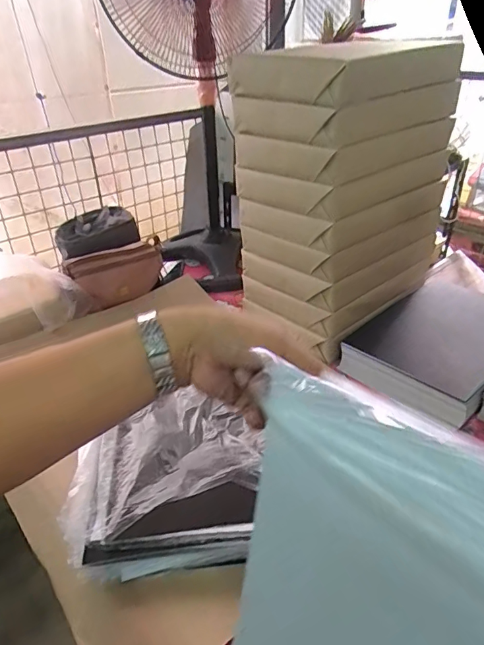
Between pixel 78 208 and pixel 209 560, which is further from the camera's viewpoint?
pixel 78 208

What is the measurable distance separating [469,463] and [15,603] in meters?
1.40

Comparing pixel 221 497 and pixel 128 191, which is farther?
pixel 128 191

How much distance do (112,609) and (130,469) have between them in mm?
168

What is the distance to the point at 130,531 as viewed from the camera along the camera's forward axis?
0.57 metres

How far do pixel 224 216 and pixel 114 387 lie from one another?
1.32m

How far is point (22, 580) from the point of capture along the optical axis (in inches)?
49.49

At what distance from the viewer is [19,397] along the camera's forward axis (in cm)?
31.7

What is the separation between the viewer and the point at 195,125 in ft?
4.57

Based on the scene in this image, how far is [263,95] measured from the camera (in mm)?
805

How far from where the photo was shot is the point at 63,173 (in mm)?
1245

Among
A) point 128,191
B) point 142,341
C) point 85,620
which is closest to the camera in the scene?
point 142,341

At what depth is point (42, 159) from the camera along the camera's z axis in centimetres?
119.1

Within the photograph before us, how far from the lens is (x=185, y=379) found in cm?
35.3

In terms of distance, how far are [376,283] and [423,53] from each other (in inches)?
16.56

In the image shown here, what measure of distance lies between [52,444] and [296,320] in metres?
0.69

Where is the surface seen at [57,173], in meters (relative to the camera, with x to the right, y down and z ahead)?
(-0.497, -0.399, 1.237)

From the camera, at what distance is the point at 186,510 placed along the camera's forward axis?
1.908 feet

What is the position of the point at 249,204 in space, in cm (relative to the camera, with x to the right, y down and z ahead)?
(1.6, -24.6, 96.4)

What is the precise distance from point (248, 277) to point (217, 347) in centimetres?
71.4

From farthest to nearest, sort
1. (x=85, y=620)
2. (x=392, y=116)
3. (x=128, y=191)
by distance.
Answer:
(x=128, y=191) → (x=392, y=116) → (x=85, y=620)

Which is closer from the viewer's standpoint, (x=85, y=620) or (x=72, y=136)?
(x=85, y=620)

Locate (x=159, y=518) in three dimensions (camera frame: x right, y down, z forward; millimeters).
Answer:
(-103, 244, 574)
